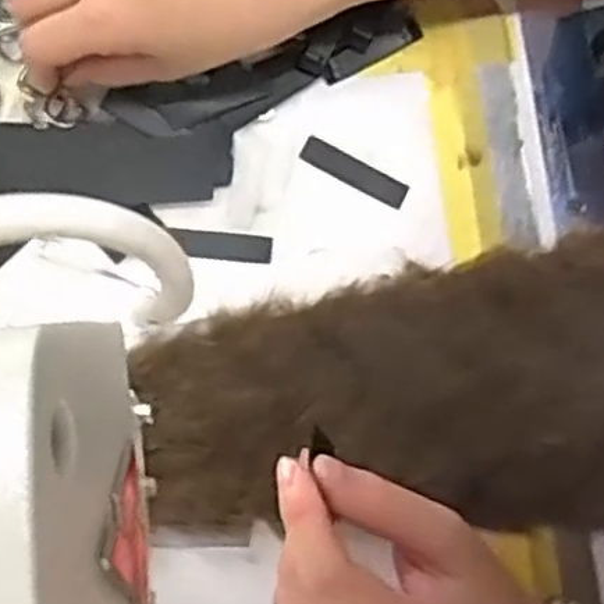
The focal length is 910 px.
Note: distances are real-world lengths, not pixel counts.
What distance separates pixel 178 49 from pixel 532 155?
0.576 ft

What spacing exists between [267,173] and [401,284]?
0.260ft

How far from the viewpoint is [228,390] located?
388 mm

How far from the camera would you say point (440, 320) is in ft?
1.32

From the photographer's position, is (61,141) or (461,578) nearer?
(461,578)

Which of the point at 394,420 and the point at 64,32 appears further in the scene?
the point at 394,420

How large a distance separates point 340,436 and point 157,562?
0.10 metres

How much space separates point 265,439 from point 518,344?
117 mm

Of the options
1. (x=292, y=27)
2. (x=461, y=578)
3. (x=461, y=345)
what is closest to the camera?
(x=461, y=578)

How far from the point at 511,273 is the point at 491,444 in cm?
7.3

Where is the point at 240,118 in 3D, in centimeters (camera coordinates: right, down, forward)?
(-2.8, -8.4, 41.0)

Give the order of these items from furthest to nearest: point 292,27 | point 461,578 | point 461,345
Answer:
point 461,345, point 292,27, point 461,578

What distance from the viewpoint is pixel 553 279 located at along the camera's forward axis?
0.41 m

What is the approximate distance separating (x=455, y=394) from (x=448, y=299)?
4.0cm

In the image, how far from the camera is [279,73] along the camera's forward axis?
41.3 centimetres

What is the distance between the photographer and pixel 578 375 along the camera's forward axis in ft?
1.33

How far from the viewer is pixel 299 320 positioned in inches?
15.55

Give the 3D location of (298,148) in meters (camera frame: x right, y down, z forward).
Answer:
(-0.002, -0.072, 0.420)

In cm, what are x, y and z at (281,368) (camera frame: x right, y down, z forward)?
(-0.9, 2.7, 38.9)

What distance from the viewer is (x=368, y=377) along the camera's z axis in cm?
39.3

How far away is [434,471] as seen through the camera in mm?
390

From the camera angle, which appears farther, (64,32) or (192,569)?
(192,569)

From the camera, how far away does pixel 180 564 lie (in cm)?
39.7
